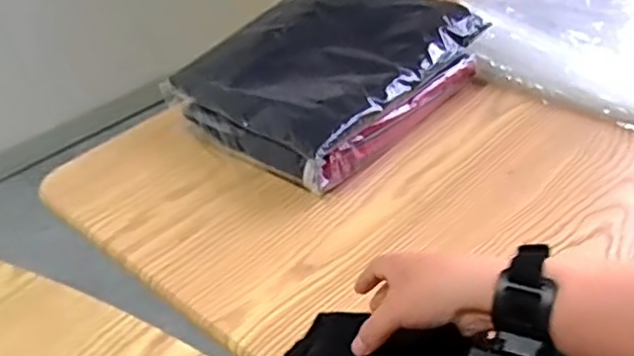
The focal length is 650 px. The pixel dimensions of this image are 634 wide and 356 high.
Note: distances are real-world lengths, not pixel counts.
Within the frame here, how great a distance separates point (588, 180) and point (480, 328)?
0.932 ft

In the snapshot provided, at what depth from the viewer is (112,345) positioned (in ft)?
1.841

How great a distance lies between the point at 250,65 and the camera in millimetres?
729

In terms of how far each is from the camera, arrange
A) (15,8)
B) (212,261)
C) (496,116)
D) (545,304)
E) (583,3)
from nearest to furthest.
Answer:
1. (545,304)
2. (212,261)
3. (496,116)
4. (583,3)
5. (15,8)

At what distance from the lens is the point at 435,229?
58.4 centimetres

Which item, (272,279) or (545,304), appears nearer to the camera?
(545,304)

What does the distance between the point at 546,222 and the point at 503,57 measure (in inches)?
10.61

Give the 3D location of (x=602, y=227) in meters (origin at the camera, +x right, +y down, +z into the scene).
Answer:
(0.259, 0.043, 0.550)

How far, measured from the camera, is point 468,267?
1.242ft

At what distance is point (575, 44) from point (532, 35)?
0.172ft

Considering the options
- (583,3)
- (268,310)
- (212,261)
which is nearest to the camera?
(268,310)

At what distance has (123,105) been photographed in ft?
8.225

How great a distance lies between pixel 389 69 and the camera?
2.283 feet

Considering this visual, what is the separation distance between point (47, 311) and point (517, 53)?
54.8cm

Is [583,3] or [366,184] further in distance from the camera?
[583,3]

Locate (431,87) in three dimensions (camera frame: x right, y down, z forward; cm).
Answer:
(12.7, -9.8, 71.2)

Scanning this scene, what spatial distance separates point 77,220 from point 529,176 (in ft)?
1.449

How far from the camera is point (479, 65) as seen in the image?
2.474 ft

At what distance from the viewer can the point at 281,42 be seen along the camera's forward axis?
740 mm

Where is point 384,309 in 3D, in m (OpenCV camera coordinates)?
(0.044, 0.085, 0.413)

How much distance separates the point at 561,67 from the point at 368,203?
11.24 inches

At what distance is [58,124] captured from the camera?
247.9 cm

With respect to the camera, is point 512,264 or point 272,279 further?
point 272,279
